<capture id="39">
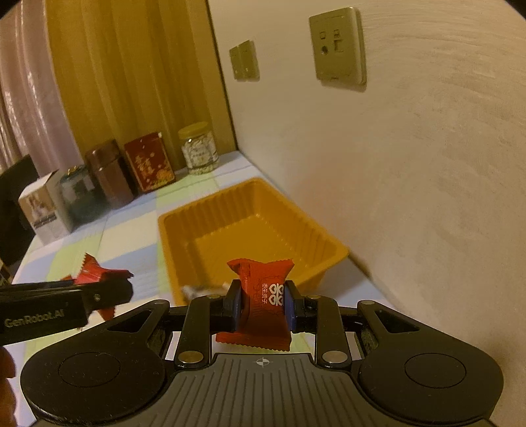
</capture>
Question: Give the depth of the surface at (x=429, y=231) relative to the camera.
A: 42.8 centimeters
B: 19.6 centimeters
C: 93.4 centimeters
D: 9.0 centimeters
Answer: B

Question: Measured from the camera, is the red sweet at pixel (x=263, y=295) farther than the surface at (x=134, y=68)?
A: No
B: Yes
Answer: A

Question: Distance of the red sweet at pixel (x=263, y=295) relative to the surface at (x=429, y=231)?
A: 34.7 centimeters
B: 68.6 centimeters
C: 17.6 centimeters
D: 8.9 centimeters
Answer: C

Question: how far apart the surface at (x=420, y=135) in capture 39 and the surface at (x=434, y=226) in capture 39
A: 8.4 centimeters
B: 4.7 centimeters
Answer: A

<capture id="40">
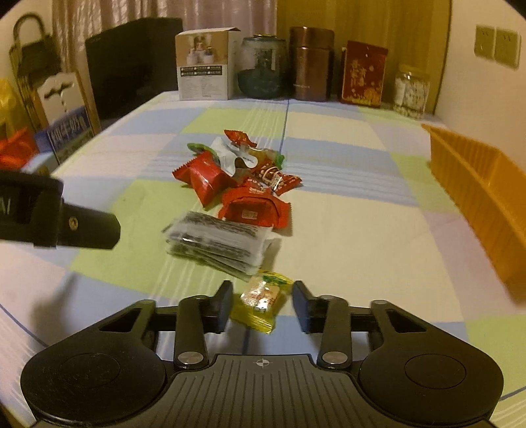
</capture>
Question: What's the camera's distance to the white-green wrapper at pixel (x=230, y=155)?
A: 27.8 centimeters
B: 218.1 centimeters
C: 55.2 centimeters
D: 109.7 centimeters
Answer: A

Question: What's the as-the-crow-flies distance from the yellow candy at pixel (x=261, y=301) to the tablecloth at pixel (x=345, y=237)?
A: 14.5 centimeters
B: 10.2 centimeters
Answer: B

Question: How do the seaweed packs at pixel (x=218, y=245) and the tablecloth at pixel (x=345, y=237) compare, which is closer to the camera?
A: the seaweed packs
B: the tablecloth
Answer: A

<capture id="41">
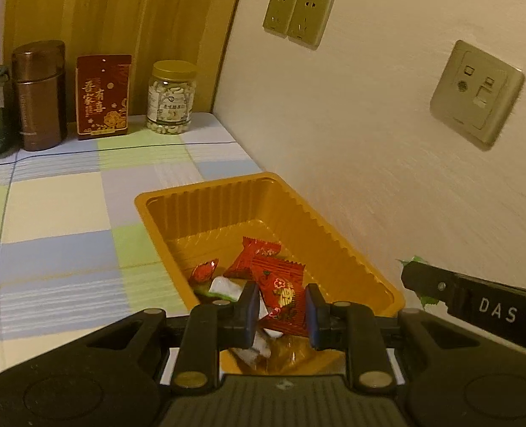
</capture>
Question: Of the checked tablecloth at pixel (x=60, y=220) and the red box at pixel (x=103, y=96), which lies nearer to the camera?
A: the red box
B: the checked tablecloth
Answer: B

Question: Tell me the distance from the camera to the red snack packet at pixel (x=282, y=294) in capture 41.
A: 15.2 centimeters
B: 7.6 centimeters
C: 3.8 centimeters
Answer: A

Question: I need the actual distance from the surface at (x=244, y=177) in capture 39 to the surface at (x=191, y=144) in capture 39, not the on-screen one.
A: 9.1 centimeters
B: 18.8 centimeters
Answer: B

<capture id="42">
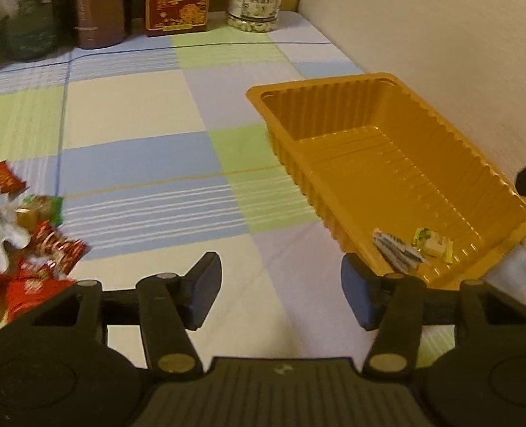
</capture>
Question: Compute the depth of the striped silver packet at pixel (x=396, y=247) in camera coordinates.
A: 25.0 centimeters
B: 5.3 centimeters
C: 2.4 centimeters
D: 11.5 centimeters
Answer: A

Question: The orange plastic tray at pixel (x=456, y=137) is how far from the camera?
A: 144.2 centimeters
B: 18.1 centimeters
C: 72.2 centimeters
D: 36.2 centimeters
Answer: D

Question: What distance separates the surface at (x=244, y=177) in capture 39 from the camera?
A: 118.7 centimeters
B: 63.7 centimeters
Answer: B

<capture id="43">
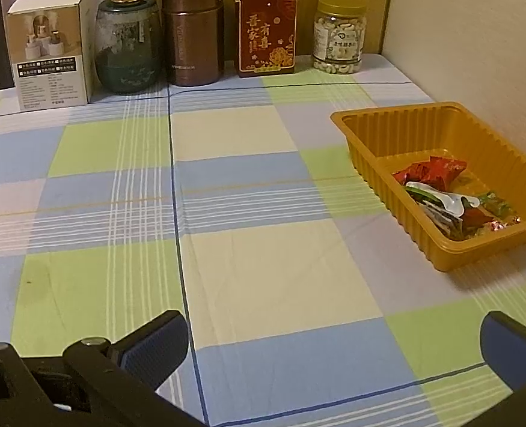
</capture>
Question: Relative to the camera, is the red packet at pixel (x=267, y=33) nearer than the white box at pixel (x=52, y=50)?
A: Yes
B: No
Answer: B

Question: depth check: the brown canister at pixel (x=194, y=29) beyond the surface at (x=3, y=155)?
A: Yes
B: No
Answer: A

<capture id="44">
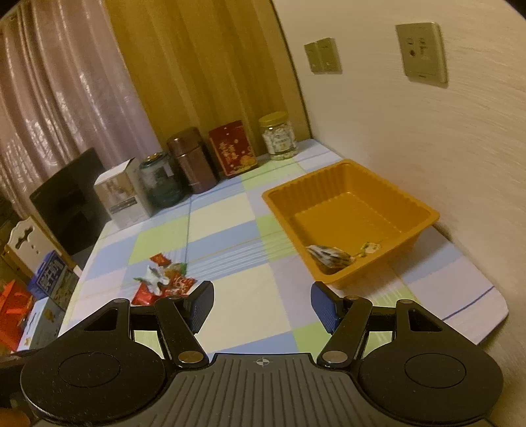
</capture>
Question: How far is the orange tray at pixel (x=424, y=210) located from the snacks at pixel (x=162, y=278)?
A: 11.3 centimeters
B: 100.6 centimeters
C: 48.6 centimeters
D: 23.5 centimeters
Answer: C

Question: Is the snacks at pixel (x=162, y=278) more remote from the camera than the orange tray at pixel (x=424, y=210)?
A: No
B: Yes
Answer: B

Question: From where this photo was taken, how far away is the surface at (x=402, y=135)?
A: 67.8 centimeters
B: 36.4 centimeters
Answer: B

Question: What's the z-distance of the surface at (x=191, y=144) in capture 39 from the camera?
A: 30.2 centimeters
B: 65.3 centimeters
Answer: B

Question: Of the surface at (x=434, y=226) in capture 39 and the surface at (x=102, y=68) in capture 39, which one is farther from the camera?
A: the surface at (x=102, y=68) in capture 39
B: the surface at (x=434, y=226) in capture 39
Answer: A

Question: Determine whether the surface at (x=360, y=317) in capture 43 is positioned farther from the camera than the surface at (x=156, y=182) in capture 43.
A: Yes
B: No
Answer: B

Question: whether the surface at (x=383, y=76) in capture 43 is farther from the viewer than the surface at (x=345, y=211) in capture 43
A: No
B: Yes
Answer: B

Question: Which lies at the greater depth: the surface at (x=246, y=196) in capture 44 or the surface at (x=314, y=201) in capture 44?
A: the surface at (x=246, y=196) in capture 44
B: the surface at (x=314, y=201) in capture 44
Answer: A

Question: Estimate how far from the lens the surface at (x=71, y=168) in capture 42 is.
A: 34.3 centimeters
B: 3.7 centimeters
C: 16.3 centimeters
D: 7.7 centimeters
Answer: A

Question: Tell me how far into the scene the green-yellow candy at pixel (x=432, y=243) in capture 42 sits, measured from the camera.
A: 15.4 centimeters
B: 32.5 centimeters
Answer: B

